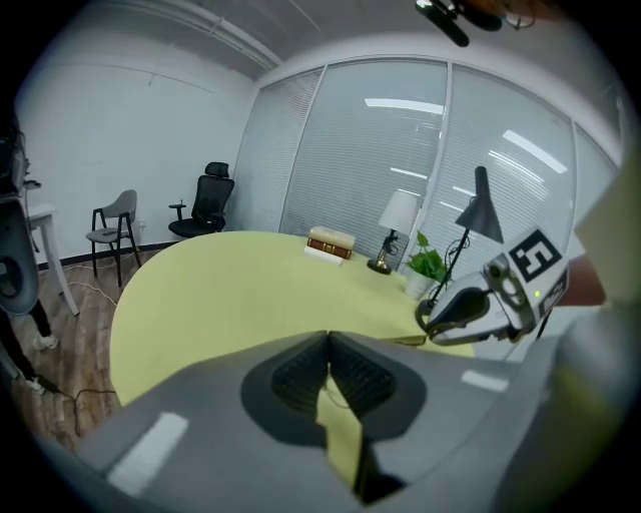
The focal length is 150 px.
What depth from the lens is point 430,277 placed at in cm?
45.5

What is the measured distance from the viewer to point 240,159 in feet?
5.35

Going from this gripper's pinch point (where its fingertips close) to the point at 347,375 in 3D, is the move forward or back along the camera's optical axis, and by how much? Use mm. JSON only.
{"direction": "back", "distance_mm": 29}

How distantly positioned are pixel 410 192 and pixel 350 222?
441mm

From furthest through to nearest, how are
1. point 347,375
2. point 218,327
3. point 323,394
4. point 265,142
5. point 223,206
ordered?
point 223,206, point 265,142, point 218,327, point 323,394, point 347,375

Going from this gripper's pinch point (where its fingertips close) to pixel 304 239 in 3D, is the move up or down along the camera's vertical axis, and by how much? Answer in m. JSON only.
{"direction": "up", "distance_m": 0.140}

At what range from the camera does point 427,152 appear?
0.72 m

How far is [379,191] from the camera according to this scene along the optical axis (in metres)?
0.91

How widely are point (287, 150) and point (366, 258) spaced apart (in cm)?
120.4

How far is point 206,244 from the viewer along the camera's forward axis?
0.45 meters

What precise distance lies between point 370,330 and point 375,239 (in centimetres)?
76.6

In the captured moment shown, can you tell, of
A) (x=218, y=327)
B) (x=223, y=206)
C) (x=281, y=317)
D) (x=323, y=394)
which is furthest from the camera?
(x=223, y=206)

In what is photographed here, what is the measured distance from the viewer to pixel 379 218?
0.94m

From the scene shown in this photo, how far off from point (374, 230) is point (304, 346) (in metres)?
0.97

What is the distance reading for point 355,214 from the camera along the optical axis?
1.02 meters

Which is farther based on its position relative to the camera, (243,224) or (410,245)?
(243,224)

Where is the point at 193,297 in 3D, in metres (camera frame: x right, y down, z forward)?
(-0.254, 0.083, 0.235)

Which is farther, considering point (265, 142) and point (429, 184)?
point (265, 142)

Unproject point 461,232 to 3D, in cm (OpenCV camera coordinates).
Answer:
(81.0, -12.9, 70.7)

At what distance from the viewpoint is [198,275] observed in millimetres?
297

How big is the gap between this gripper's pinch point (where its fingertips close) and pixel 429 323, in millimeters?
154

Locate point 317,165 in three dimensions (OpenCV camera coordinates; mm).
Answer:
(-49, -712, 1102)

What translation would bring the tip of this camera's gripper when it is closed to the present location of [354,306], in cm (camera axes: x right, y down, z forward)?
(6.7, 7.6, 25.5)

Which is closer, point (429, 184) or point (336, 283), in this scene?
point (336, 283)

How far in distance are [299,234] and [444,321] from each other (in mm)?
1202

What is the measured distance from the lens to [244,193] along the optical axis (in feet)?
5.38

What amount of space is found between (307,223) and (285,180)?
48.1 cm
